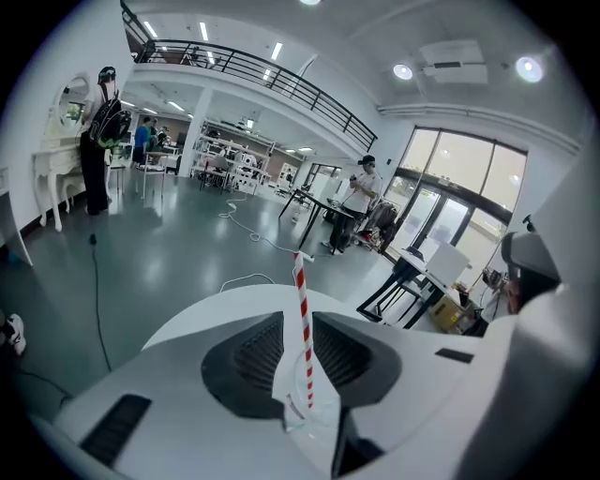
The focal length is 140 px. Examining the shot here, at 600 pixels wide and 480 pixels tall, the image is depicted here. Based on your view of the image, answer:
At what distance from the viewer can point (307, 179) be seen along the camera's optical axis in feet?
19.895

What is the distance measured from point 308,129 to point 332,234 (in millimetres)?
3014

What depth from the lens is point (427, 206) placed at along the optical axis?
9.271 feet

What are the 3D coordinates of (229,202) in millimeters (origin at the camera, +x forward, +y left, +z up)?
(2556, 1339, 766)

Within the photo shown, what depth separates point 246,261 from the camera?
134.1 cm

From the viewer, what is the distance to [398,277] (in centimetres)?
109.8

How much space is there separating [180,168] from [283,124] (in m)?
3.103

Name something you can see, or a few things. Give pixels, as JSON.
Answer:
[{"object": "small clear cup", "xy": [308, 412]}, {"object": "red-and-white striped straw", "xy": [301, 280]}]

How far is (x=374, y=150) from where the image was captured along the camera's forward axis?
13.023 ft

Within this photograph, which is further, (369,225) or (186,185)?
(369,225)

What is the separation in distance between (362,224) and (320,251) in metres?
2.753

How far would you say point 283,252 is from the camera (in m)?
1.777

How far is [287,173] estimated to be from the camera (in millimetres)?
6205

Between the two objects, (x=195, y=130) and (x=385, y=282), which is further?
(x=195, y=130)

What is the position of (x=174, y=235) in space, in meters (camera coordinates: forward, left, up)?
(1.159, 1.234, 0.064)

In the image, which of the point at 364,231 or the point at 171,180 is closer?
the point at 171,180

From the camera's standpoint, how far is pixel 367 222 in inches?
160.45

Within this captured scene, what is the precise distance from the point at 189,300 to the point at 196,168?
3.698 meters
